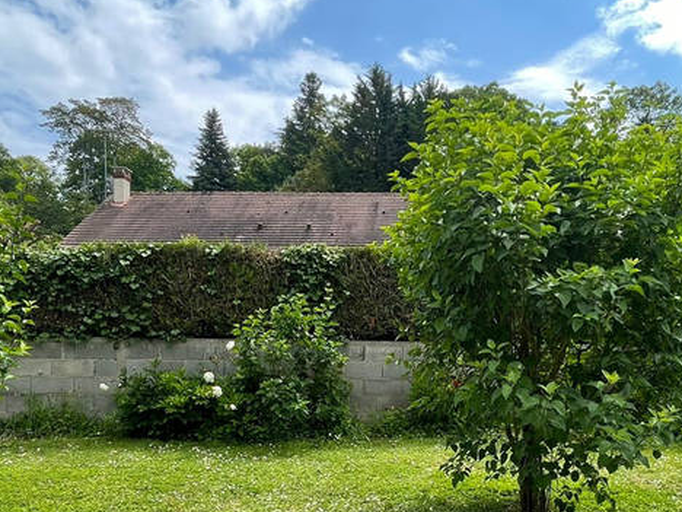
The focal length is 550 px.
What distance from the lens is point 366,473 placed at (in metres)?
4.78

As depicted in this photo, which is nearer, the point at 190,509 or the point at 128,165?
the point at 190,509

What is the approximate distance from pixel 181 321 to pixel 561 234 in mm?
5551

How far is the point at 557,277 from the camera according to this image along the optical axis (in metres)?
2.86

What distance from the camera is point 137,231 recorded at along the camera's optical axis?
61.4 ft

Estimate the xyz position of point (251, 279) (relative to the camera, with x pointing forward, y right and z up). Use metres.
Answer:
(7.56, -1.13, -0.42)

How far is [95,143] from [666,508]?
4095 centimetres

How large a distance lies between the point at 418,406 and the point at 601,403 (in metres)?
1.31

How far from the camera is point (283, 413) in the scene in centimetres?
627

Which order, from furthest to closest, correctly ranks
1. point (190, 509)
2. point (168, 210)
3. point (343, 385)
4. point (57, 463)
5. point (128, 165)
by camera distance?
point (128, 165), point (168, 210), point (343, 385), point (57, 463), point (190, 509)

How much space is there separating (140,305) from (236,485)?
3623 mm

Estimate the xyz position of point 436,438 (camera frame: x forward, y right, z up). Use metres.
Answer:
(6.44, 1.19, -2.30)

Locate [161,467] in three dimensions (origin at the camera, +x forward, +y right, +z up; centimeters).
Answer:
(509, -167, -203)

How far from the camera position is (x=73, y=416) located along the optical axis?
7035mm

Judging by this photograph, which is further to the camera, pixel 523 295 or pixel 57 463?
pixel 57 463

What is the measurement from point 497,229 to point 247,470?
3439 millimetres

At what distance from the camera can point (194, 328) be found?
24.4 feet

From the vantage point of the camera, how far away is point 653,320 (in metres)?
3.05

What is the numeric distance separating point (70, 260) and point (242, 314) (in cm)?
219

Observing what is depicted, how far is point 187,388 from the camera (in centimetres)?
650

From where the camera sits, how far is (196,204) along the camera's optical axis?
20.1 meters

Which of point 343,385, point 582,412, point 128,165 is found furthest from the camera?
point 128,165
